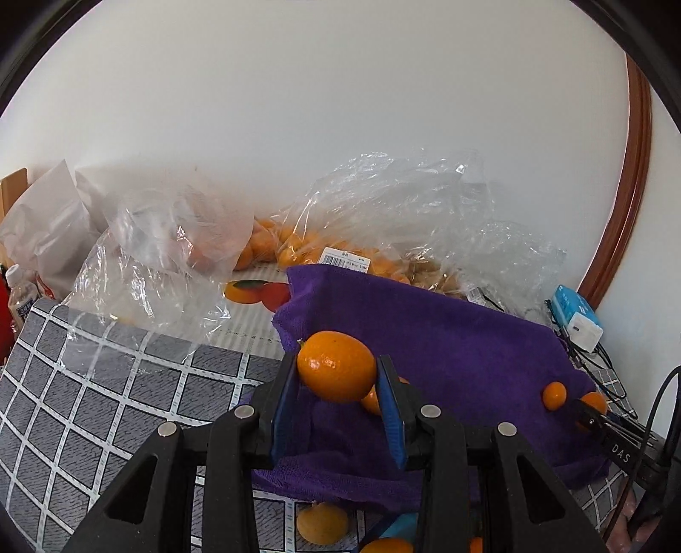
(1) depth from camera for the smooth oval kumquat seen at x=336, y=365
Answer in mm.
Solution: The camera is 102 millimeters from the smooth oval kumquat seen at x=336, y=365.
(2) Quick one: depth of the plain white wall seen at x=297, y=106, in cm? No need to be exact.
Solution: The depth is 29 centimeters.
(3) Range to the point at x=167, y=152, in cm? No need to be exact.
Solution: It's 30 centimeters away.
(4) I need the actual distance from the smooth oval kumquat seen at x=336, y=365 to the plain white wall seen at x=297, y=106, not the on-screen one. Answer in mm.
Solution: The distance is about 342 millimeters.
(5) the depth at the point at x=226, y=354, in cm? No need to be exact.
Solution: Around 18 centimeters.
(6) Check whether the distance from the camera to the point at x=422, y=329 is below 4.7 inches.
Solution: No
